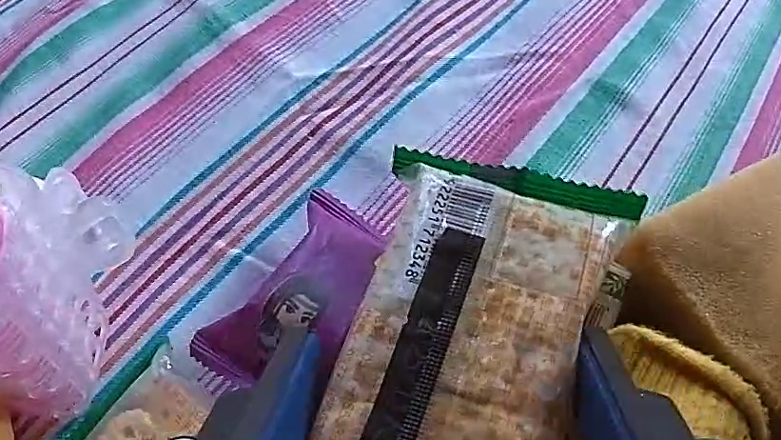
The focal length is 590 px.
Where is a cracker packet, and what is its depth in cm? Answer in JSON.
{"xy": [438, 436], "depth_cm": 10.0}
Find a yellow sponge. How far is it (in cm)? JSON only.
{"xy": [729, 273], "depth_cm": 12.8}
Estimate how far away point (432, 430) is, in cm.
10.1
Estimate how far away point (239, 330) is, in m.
0.134
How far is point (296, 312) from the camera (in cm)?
13.2
